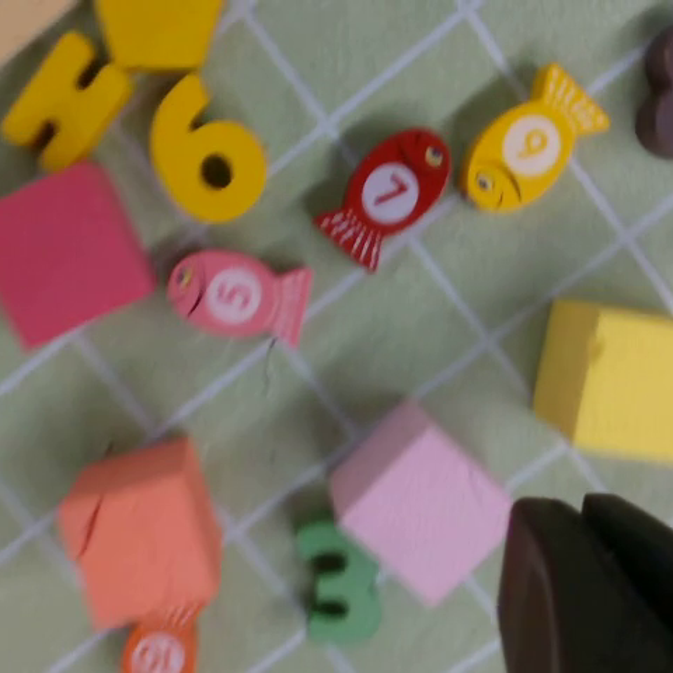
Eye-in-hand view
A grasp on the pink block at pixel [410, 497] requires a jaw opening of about 46 mm.
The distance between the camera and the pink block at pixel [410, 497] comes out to 226 mm.
